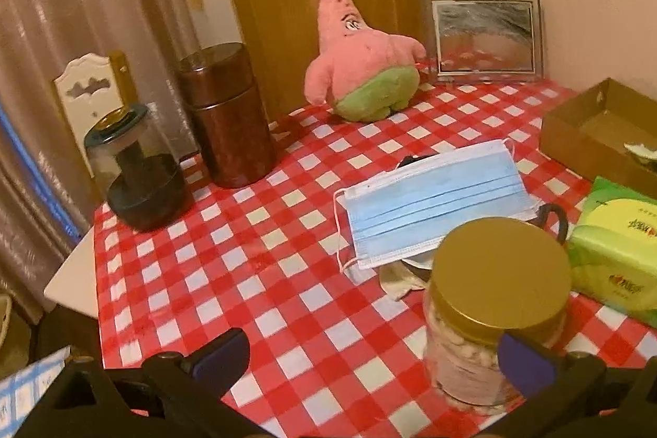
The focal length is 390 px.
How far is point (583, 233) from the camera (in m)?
0.30
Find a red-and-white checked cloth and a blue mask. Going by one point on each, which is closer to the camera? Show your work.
Red-and-white checked cloth: pixel (291, 273), depth: about 42.2 cm
Blue mask: pixel (437, 205), depth: about 35.6 cm
Depths: 35.6 < 42.2
Closer: blue mask
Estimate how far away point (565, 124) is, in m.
0.44
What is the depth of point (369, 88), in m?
0.56
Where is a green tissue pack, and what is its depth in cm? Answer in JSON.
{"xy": [636, 252], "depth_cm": 27.7}
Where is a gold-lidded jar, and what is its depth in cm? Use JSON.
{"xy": [495, 315], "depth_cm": 20.9}
